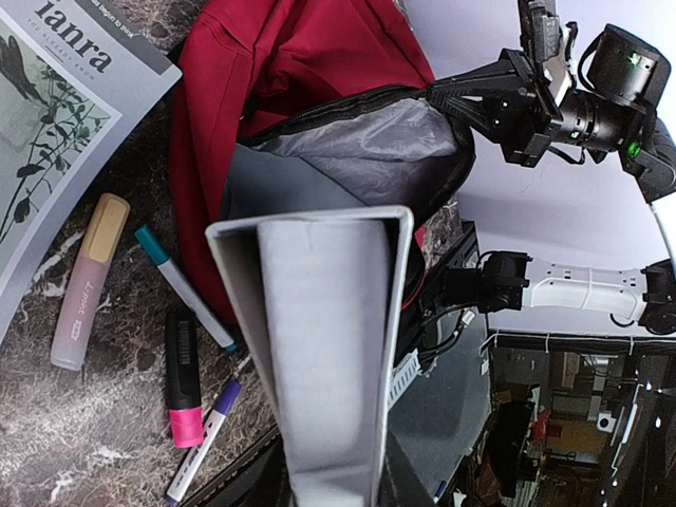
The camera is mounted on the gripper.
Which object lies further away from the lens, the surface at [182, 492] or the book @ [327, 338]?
surface at [182, 492]

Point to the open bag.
[285, 63]

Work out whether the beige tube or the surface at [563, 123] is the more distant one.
surface at [563, 123]

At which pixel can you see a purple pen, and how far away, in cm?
[206, 438], 26 centimetres

